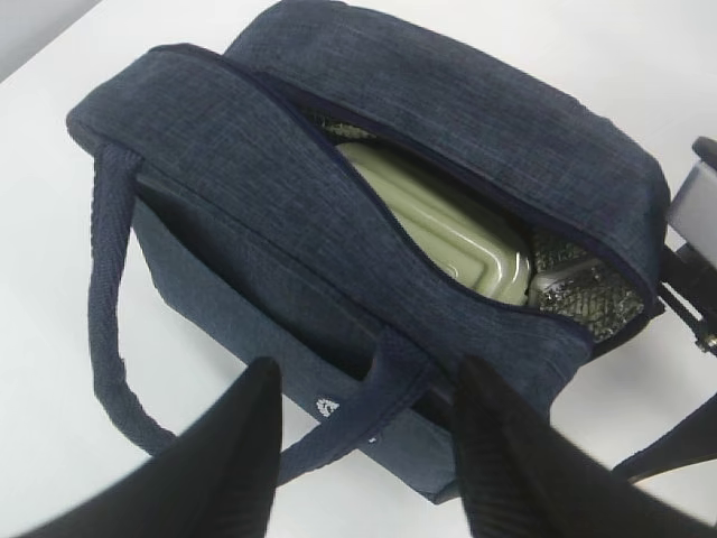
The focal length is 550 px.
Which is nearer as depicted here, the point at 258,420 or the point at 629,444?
the point at 258,420

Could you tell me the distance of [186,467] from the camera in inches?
2.99

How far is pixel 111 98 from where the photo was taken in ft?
0.678

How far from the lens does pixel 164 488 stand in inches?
2.79

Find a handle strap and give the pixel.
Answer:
[385, 402]

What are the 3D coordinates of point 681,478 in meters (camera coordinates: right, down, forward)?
(0.177, 0.125, 0.308)

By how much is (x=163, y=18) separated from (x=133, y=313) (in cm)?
22.1

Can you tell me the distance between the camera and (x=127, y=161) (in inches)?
7.57

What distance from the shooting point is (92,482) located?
1.089ft

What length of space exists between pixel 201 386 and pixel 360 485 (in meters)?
0.115

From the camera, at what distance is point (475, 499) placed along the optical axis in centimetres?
10.3

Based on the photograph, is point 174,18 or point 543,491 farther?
point 174,18

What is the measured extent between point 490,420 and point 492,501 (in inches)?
0.53

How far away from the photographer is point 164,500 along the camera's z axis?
0.224ft

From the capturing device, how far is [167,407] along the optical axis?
339 mm

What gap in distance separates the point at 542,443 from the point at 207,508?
0.162ft

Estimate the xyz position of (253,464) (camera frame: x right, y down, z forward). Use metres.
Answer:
(-0.018, 0.035, 0.092)

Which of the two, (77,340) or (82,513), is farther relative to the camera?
(77,340)
